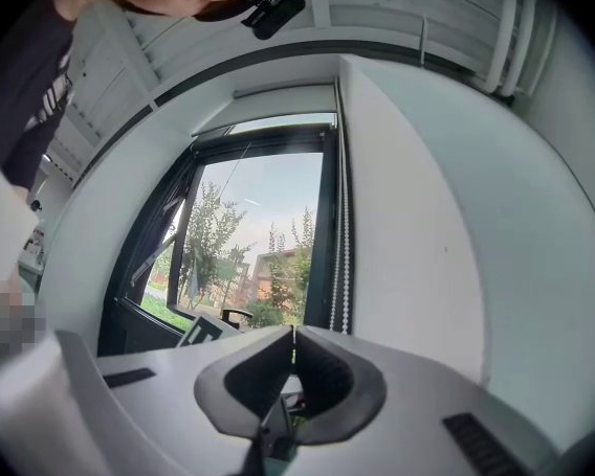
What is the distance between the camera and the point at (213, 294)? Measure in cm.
about 54.3 cm
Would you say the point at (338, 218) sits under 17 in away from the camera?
yes
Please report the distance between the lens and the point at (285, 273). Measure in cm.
about 51.7 cm
